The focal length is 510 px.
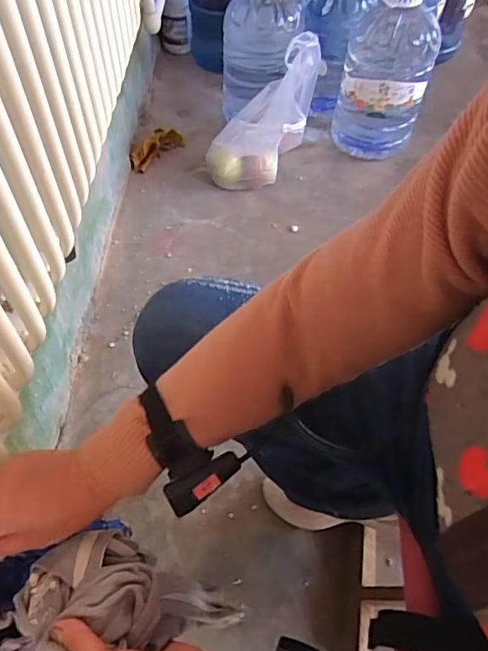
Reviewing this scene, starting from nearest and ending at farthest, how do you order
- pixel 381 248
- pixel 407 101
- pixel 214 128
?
pixel 381 248
pixel 407 101
pixel 214 128

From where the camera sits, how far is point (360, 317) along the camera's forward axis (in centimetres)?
34.9

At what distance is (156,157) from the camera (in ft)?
4.487

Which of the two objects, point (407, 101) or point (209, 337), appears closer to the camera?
point (209, 337)

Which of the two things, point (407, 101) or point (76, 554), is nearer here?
point (76, 554)

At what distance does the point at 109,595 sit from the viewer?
14.86 inches

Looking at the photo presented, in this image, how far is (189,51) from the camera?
176.4 cm

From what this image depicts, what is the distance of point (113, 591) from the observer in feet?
1.246

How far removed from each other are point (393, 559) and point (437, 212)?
68.3cm

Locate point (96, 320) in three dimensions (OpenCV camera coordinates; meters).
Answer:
(-0.318, -0.010, 1.054)

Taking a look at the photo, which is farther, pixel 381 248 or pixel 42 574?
pixel 42 574

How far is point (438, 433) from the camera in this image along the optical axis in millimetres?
317

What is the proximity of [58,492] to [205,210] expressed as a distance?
0.961 meters

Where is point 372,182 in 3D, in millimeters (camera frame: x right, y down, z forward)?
(324, -371, 1379)

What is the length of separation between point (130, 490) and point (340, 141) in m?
1.257

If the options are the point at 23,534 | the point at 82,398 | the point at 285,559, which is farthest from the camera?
the point at 82,398

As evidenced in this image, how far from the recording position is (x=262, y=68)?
134.4 centimetres

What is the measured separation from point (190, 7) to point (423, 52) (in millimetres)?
794

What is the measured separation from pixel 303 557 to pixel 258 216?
0.779 metres

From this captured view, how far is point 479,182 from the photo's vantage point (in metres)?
0.254

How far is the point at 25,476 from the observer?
402mm

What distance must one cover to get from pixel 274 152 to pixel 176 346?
87.4cm

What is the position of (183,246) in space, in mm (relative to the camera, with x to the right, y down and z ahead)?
(-150, -188, 1205)
